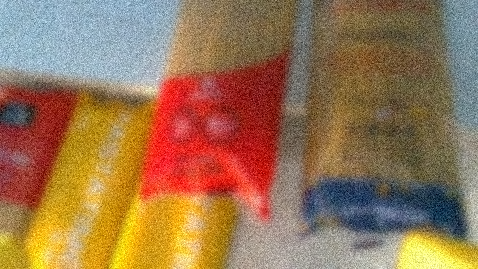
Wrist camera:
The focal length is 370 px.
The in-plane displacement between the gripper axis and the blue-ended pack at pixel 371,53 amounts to 9 cm right and 1 cm up.
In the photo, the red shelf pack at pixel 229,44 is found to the right of the gripper.
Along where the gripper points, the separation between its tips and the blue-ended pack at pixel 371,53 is 13 cm.
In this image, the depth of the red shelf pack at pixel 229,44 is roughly 23 cm.
